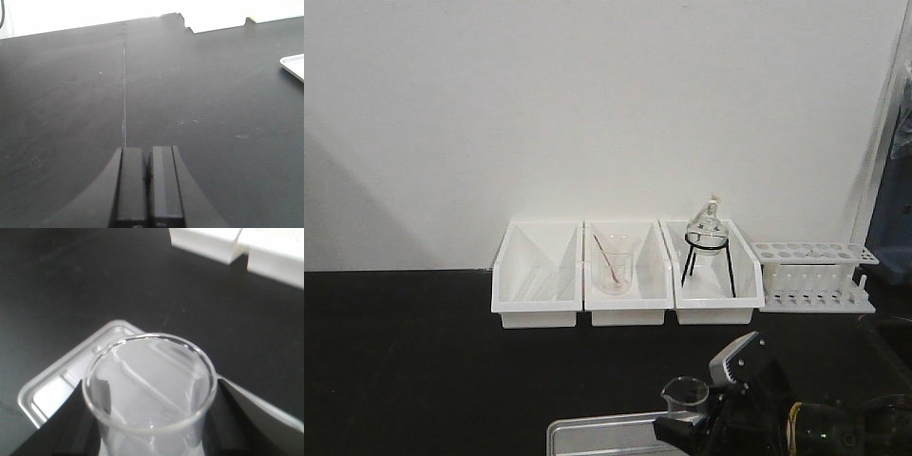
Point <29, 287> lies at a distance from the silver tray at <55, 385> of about 21.7 cm.
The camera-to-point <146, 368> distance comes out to 13.7 cm.
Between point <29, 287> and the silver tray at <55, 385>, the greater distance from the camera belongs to point <29, 287>.
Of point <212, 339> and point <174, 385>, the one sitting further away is point <212, 339>.
